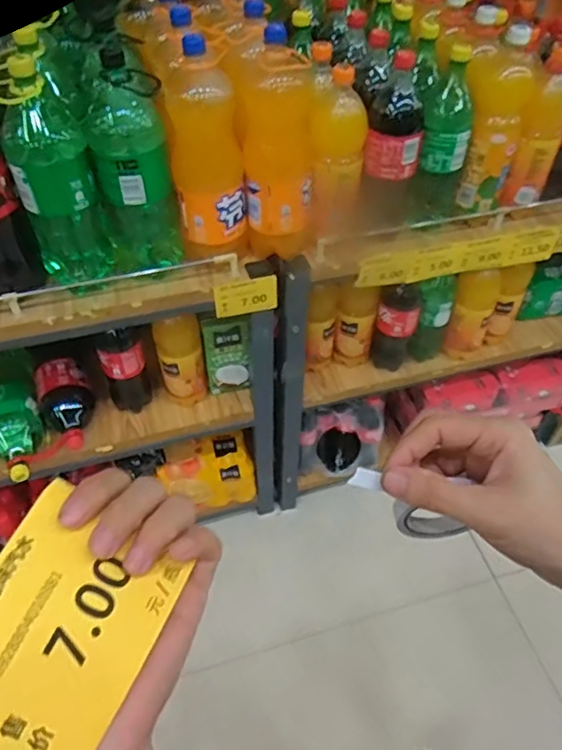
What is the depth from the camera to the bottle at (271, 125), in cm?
89.9
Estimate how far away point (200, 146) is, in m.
0.818
